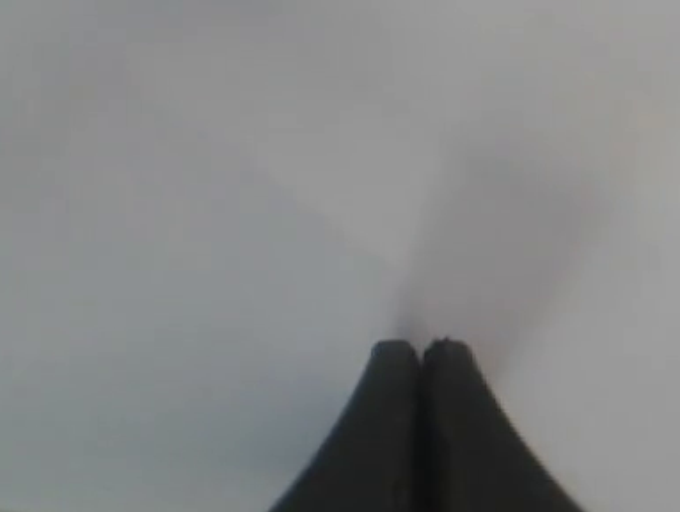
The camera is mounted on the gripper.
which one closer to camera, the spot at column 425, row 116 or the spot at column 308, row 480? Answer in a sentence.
The closer one is the spot at column 308, row 480.
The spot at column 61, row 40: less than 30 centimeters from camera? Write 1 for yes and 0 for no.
1
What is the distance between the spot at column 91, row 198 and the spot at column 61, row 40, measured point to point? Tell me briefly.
Around 2.3 centimeters.
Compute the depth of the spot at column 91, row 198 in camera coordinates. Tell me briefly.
Looks like 12.5 centimeters.
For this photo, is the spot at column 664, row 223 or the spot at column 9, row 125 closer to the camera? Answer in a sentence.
The spot at column 9, row 125 is in front.
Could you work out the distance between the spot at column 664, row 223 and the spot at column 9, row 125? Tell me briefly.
Approximately 10.6 centimeters.
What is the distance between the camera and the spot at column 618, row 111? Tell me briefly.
14.7 centimeters.
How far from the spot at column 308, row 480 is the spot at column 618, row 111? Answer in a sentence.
That's roughly 9.3 centimeters.
